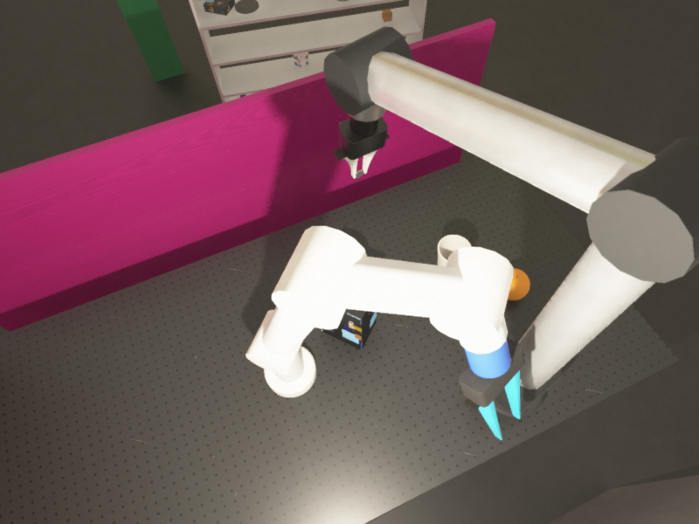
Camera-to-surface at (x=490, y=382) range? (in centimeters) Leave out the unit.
58.7

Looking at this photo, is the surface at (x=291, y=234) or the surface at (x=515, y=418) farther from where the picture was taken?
surface at (x=291, y=234)

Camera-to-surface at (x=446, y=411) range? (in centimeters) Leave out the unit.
90.1

